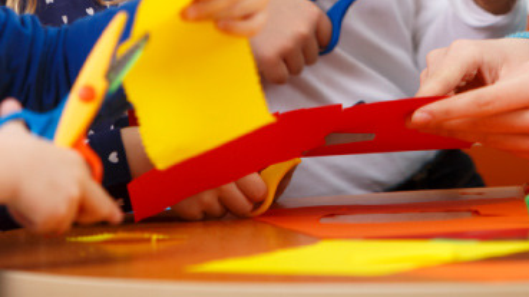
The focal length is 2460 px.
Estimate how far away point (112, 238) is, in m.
1.577
